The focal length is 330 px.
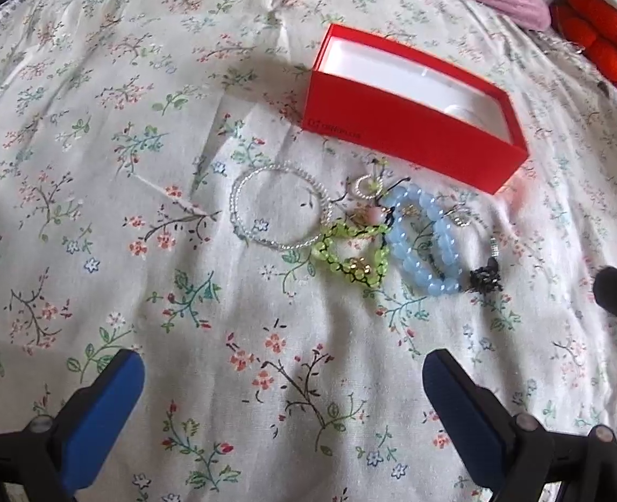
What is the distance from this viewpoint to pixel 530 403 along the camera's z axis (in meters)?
0.17

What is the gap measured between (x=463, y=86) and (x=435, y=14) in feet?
0.74

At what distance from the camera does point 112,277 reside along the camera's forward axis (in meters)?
0.17

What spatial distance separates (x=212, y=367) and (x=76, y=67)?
37.5 centimetres

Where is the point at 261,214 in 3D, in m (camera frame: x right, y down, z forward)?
(-0.030, -0.024, 0.208)

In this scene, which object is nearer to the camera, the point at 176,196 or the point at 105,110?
the point at 176,196

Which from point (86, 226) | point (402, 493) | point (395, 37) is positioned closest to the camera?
point (402, 493)

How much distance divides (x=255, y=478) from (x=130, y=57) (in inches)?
14.60

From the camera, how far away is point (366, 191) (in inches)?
9.02

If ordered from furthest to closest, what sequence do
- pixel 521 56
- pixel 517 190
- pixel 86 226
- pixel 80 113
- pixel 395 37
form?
1. pixel 521 56
2. pixel 395 37
3. pixel 517 190
4. pixel 80 113
5. pixel 86 226

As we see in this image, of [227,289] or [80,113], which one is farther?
[80,113]

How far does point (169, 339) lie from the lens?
16.0 centimetres

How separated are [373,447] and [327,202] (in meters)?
0.15

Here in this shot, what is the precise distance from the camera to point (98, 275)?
0.550 feet

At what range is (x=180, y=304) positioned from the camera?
17.2 centimetres

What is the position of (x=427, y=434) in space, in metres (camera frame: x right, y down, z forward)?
(0.069, 0.102, 0.158)

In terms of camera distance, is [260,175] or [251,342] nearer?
[251,342]

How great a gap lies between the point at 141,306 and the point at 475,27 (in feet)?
1.82

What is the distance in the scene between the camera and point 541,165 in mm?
292

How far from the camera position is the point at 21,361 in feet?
0.43

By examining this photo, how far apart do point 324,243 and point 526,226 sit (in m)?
0.19

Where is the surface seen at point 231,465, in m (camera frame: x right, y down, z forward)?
(-0.036, 0.107, 0.137)

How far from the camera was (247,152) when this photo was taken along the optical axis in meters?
0.23
